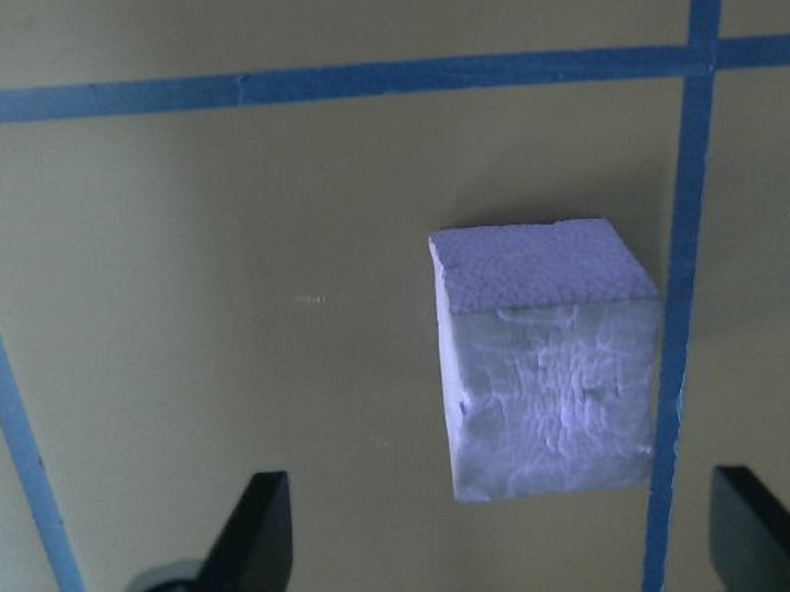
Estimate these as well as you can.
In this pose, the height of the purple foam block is 2.4in.
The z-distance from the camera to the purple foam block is 7.1in.
